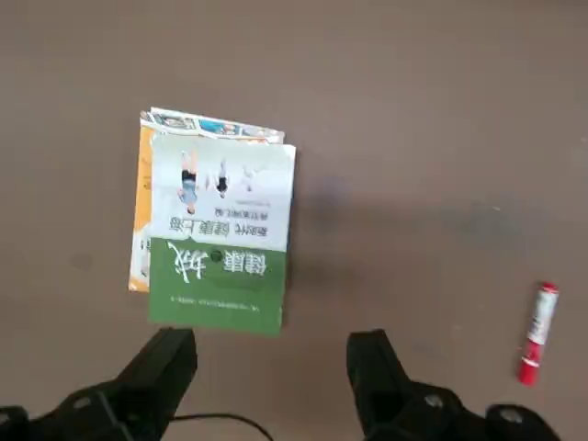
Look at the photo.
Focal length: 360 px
sensor-to-pixel x=316, y=247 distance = 47.4cm
true distance pixel x=60, y=64 to pixel x=457, y=251 = 57.3cm
distance camera to pixel x=60, y=64 = 45.8cm
line length pixel x=188, y=112 to pixel x=154, y=19 = 12.0cm
